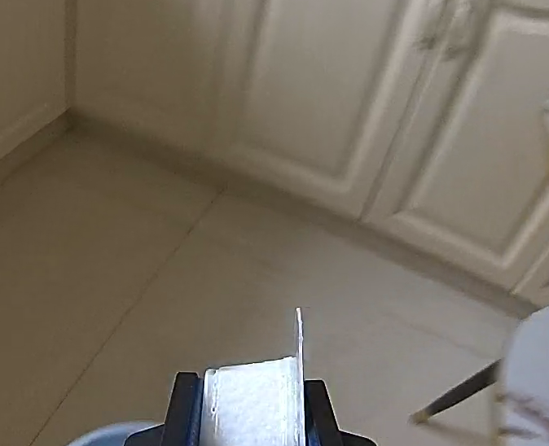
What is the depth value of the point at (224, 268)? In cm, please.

105.4

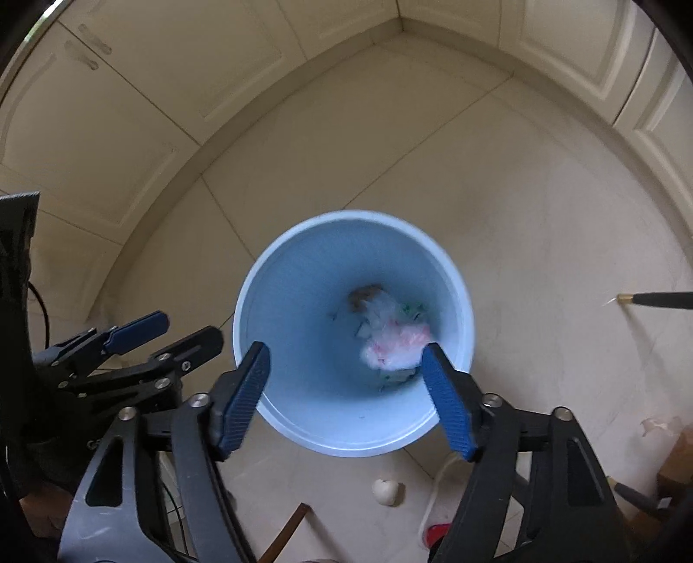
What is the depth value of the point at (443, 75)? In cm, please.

37.0

